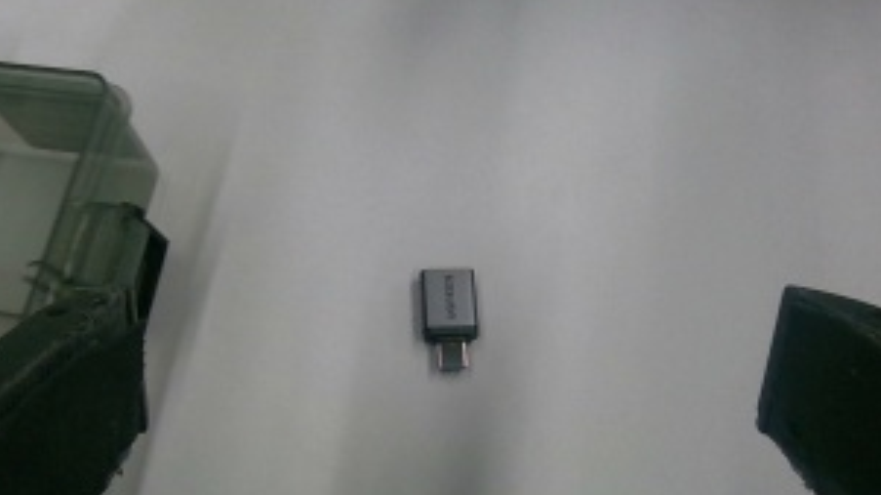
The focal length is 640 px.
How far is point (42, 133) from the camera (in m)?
0.172
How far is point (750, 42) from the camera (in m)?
0.206
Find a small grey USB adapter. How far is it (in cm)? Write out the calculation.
Location: (449, 288)
Opposite edges: (450, 270), (450, 370)
Size in pixels = 370 − 270 = 100 px
Actual size ≈ 2.6 cm
Distance = focal length × actual size ÷ size in pixels = 640 × 2.6 ÷ 100 = 16.6 cm
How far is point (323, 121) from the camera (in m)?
0.193
